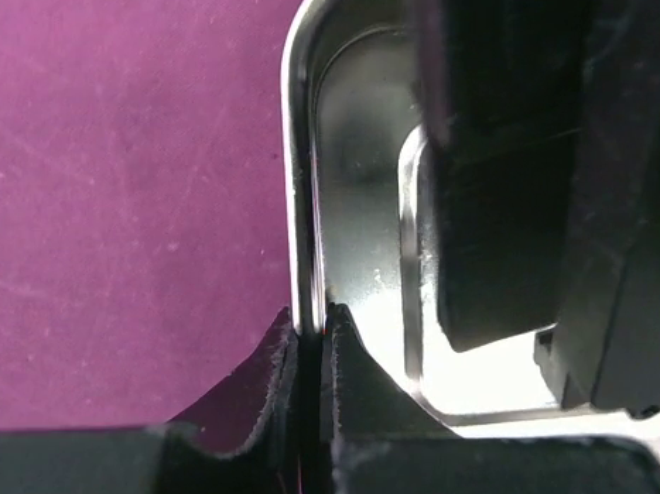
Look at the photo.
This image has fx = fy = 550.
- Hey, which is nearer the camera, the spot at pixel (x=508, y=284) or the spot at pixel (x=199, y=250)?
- The spot at pixel (x=508, y=284).
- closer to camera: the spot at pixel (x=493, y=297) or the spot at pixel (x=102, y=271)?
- The spot at pixel (x=493, y=297).
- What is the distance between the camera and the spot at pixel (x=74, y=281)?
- 16.1 cm.
